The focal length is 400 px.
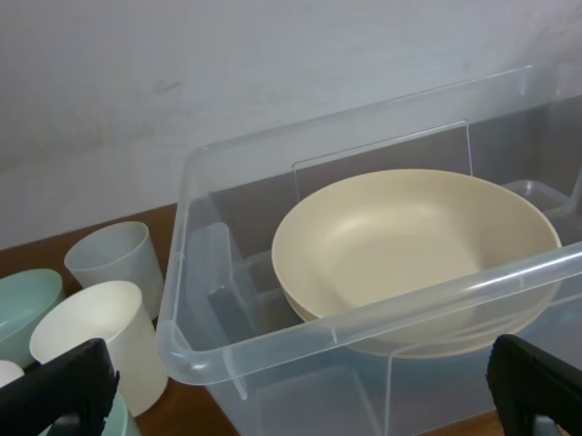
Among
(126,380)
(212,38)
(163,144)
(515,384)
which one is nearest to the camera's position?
(515,384)

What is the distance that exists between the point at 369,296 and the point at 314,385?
0.444ft

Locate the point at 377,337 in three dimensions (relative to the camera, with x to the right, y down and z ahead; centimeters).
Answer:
(4.0, 5.5, 18.0)

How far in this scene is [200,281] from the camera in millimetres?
245

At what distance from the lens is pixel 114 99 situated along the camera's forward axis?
1.791 feet

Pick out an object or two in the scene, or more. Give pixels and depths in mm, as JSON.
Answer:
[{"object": "container", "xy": [279, 333], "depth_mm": 165}, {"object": "cream bowl", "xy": [414, 253], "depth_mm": 351}]

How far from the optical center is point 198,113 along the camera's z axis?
0.574 m

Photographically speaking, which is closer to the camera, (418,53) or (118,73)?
(118,73)

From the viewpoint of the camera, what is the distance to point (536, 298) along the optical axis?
188mm

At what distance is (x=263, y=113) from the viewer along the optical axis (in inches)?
23.22

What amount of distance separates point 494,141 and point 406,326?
1.105 feet

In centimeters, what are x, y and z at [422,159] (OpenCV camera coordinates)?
(14.1, -6.3, 41.5)

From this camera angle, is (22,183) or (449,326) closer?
(449,326)

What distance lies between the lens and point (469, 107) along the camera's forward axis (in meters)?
0.398

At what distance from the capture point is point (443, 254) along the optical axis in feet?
1.119

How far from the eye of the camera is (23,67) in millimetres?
511

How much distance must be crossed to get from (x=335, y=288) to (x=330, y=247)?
4.3 cm

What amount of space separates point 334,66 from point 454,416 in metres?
0.486
